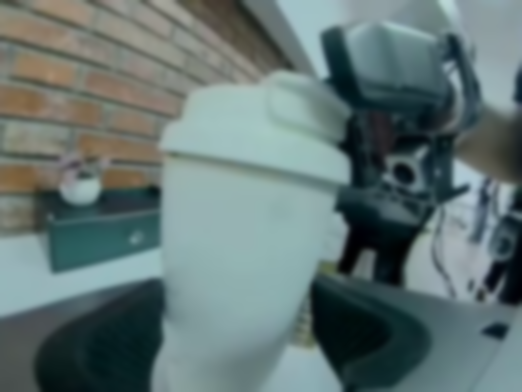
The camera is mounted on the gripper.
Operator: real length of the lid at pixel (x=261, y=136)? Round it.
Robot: 2 inches.
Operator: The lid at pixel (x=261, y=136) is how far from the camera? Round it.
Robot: 2 inches.
